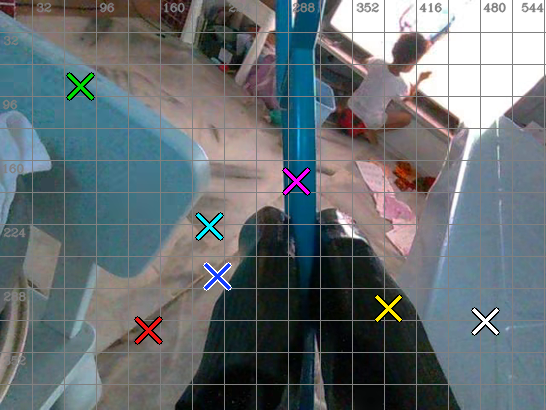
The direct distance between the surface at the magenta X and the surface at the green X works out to 28.7 cm.
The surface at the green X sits 29.3 cm from the camera.
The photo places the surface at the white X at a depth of 17.0 cm.
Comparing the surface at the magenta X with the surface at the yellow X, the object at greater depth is the surface at the magenta X.
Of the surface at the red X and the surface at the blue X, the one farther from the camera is the surface at the blue X.
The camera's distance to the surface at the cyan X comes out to 109.1 cm.
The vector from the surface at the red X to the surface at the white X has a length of 81.4 cm.
